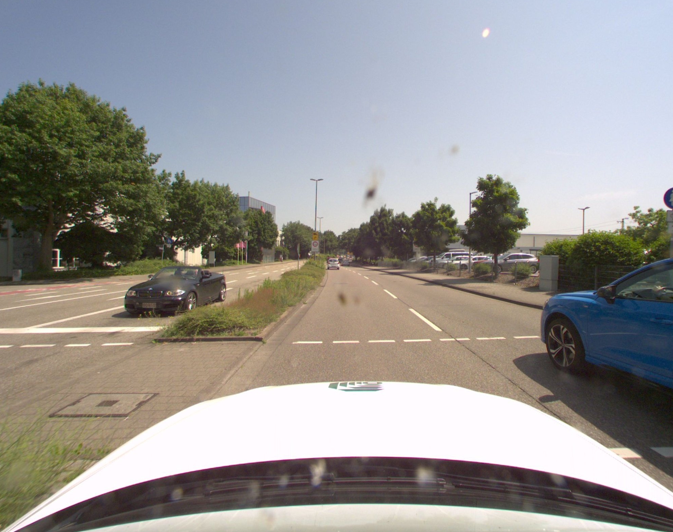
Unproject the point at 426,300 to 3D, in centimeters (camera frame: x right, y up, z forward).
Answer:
(333, -123, 1195)

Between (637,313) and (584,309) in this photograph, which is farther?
(584,309)

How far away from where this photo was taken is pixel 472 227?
2021cm

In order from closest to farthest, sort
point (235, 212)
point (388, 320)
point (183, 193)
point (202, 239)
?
point (388, 320), point (183, 193), point (202, 239), point (235, 212)

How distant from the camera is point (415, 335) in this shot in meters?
6.48

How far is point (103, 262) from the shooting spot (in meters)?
33.2

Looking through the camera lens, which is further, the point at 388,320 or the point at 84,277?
the point at 84,277

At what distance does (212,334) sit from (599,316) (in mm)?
6004

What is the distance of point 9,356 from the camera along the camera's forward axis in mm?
5615

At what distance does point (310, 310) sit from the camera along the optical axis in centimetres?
995

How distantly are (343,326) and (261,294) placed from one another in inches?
180

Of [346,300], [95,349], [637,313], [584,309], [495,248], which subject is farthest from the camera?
[495,248]

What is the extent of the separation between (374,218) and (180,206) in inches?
1393

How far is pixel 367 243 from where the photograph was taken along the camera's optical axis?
6536 cm

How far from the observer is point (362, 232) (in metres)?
73.8

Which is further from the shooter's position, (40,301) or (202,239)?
(202,239)

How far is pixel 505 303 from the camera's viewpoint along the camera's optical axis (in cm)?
1080

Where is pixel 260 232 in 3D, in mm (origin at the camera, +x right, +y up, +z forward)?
(-16490, 7289, 72760)

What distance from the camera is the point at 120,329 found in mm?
7615

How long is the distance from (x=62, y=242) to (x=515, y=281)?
38.5 m

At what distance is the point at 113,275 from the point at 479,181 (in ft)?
99.8

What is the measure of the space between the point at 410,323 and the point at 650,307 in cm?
488

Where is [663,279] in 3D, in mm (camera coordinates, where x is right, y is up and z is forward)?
(3161, -124, 3036)
